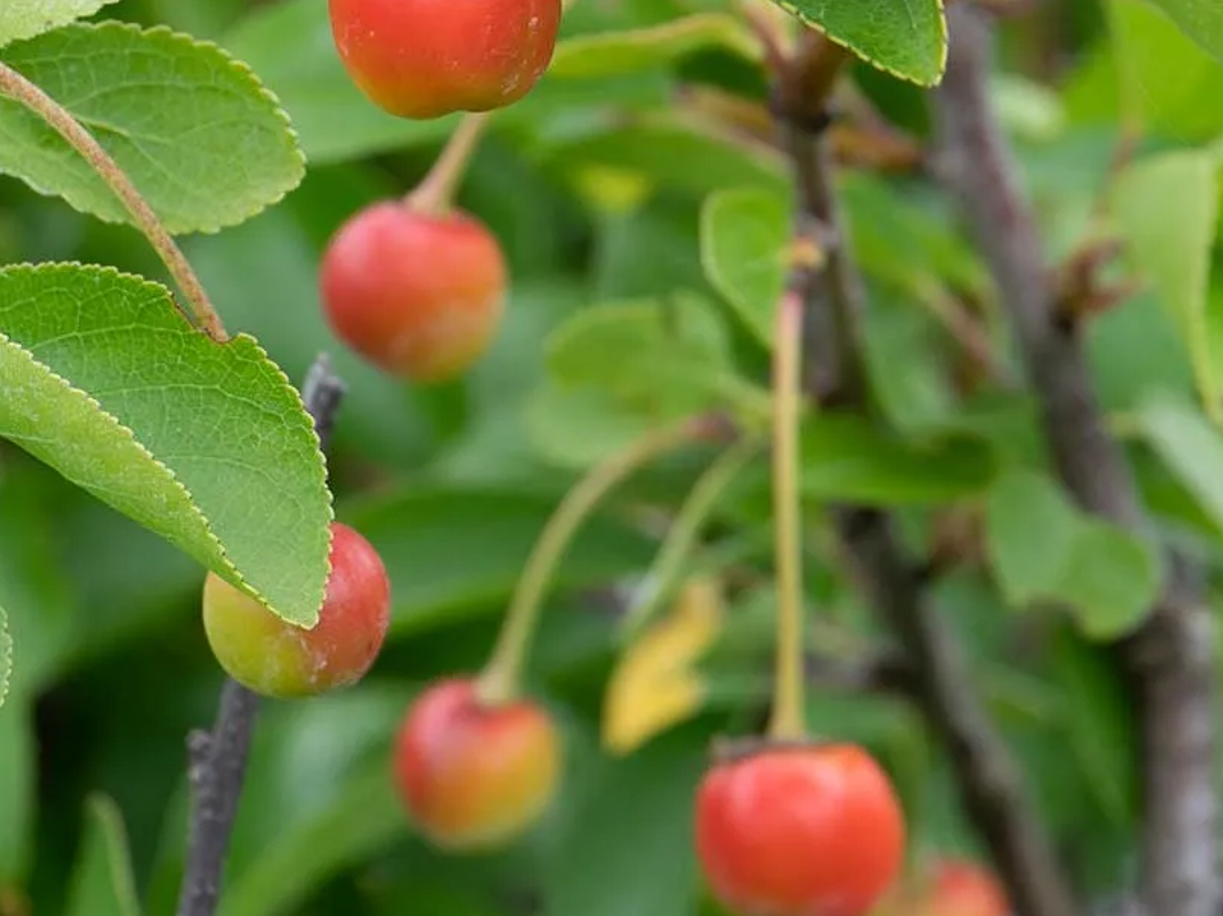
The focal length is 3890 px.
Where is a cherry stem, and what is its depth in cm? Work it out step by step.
Position in the image: (787, 488)
Endpoints: (783, 739), (796, 233)
Apparent span = √((796 − 783)² + (739 − 233)²) = 506 px
Real span ≈ 4.8 cm
Depth = focal length × real span ÷ apparent span = 3890 × 4.8 ÷ 506 = 36.9 cm
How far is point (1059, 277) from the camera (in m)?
0.41
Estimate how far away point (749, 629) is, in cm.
44.3
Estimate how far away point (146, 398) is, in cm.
27.8
